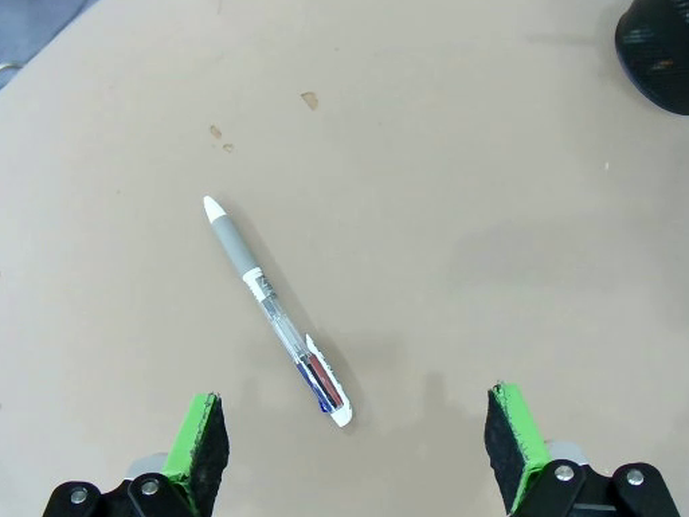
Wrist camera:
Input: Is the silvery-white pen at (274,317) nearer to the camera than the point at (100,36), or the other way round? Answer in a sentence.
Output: Of the point at (100,36) and the silvery-white pen at (274,317), the shallower in depth is the silvery-white pen at (274,317).
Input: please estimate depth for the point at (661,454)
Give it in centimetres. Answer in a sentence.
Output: The point at (661,454) lies at roughly 21.2 cm from the camera.
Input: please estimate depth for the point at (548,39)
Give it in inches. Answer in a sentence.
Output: The point at (548,39) has a depth from the camera of 9.9 in.
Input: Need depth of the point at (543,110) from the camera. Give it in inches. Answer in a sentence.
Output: Seen from the camera, the point at (543,110) lies at a depth of 9.7 in.
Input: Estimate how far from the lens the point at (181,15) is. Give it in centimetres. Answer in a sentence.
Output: Measured from the camera, the point at (181,15) is 28.7 cm away.
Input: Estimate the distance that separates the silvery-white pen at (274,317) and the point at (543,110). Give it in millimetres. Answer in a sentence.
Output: Between the silvery-white pen at (274,317) and the point at (543,110), the distance is 184 mm.
